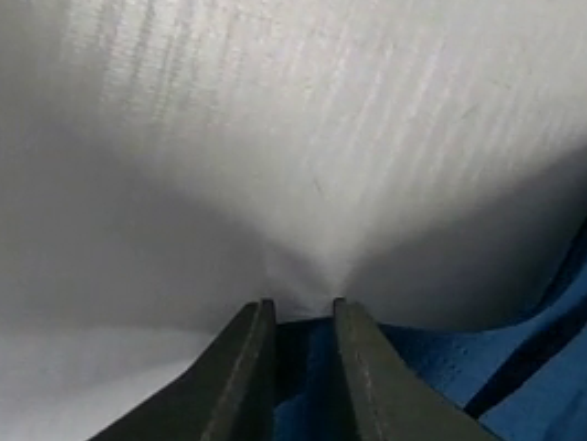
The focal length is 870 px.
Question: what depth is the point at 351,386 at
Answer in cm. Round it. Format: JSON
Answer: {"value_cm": 10}

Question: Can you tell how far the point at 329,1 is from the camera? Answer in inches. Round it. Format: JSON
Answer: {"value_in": 5}

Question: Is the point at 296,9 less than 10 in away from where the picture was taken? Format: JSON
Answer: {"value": true}

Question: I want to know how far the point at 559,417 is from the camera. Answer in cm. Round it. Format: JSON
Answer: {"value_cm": 20}

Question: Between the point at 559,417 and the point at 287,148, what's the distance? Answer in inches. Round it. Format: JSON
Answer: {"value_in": 4}

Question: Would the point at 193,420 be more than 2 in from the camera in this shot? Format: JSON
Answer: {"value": true}

